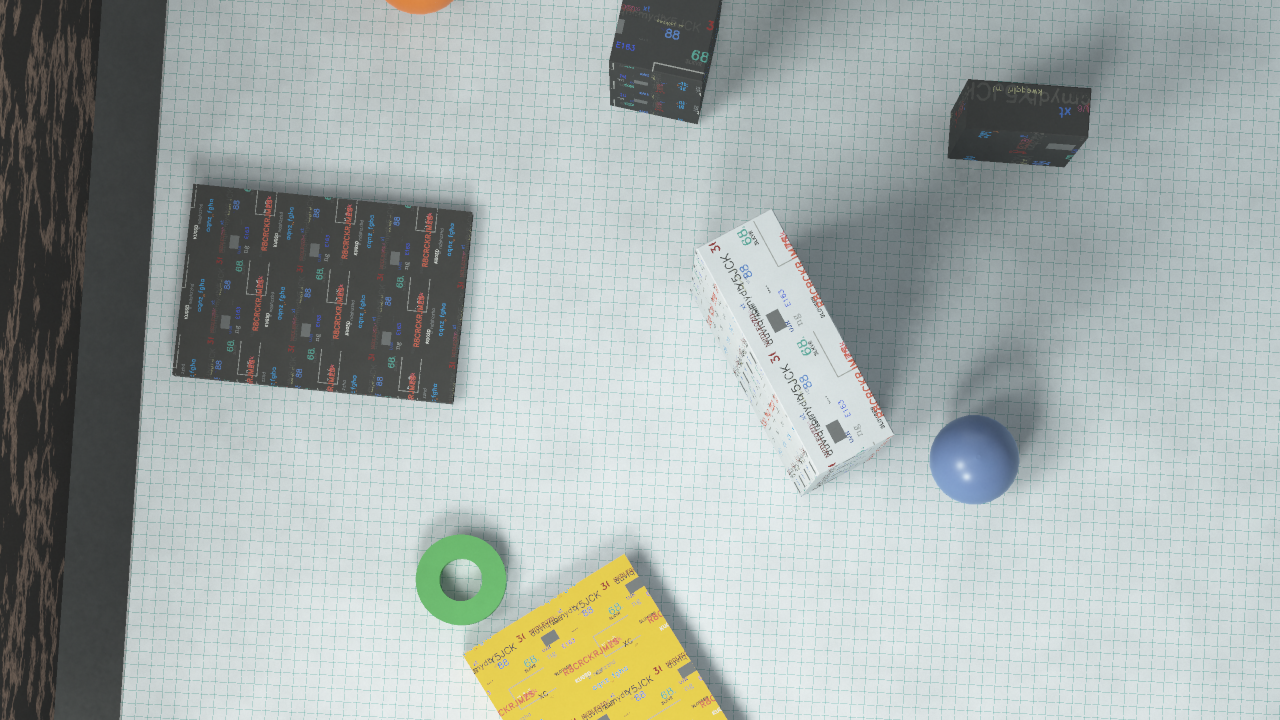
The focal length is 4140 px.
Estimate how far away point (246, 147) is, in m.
3.127
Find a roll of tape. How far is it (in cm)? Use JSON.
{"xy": [436, 567], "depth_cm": 308.2}
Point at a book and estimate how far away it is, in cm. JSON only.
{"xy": [323, 294], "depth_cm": 310.0}
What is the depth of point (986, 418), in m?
3.065
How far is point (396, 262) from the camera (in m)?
3.102
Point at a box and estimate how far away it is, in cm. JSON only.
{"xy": [1019, 123], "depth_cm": 296.4}
